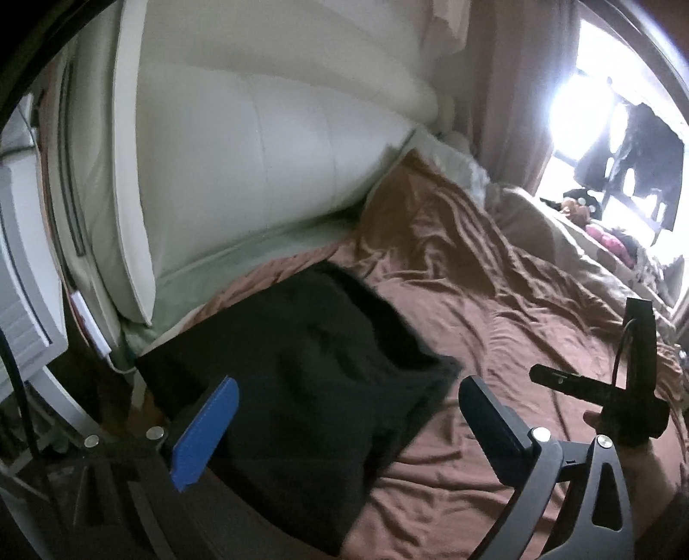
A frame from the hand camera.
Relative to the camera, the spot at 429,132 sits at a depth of 1.106 m.
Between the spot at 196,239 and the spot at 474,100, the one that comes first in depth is the spot at 196,239.
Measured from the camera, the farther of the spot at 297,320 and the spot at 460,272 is the spot at 460,272.
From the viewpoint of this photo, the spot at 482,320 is 0.514 m away.
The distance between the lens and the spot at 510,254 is 0.681 m.
